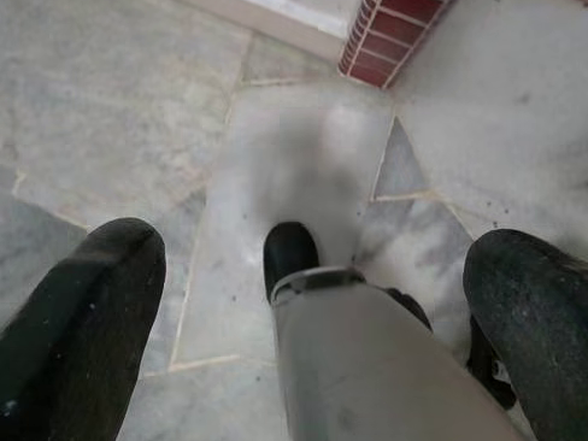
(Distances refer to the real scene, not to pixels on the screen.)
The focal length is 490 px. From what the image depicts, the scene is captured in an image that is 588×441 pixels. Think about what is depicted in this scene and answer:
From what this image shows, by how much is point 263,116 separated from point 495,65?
0.317m

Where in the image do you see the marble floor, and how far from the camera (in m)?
(39,99), 0.646 m

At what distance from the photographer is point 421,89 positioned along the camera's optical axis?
0.646m

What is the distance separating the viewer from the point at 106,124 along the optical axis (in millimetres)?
646

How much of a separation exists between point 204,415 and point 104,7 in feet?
1.839

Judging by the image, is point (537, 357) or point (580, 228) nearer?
point (537, 357)

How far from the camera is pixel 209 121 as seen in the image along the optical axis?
0.646m

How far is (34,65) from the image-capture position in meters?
0.645

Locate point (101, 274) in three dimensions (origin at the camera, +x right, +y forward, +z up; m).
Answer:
(-0.028, 0.071, -0.008)

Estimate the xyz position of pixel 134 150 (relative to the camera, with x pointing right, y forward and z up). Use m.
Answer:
(-0.214, 0.646, 0.094)

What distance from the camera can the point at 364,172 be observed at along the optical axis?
647mm

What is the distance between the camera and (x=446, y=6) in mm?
378

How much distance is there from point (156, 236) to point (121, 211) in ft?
1.912

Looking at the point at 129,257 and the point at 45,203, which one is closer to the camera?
the point at 129,257

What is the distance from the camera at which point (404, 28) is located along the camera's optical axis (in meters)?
0.444

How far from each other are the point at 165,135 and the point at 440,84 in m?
0.372

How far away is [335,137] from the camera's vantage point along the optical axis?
25.43 inches
